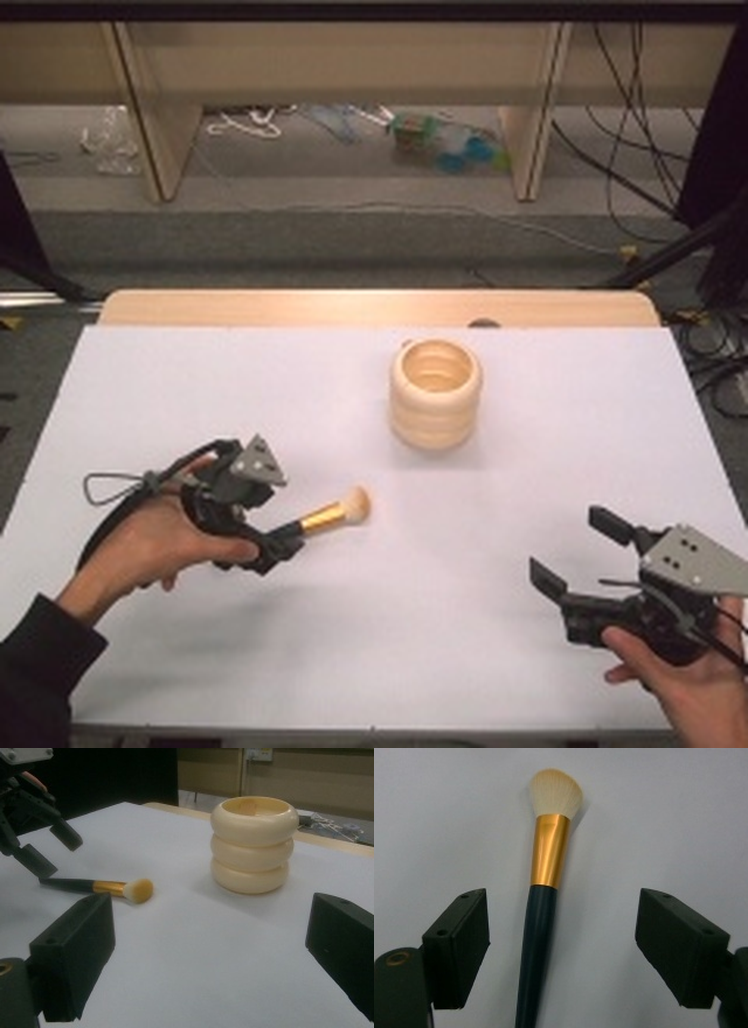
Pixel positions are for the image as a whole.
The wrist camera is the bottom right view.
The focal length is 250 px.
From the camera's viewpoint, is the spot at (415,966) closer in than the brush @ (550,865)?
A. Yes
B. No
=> A
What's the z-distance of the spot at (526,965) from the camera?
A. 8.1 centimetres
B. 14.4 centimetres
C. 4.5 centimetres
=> B
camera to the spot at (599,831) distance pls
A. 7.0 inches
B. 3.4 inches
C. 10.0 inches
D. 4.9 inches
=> A
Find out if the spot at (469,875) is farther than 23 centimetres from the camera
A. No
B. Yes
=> A
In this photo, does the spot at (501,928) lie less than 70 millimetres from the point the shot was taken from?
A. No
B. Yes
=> A
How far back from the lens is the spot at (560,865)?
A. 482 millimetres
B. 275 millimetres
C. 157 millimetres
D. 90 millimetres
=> C
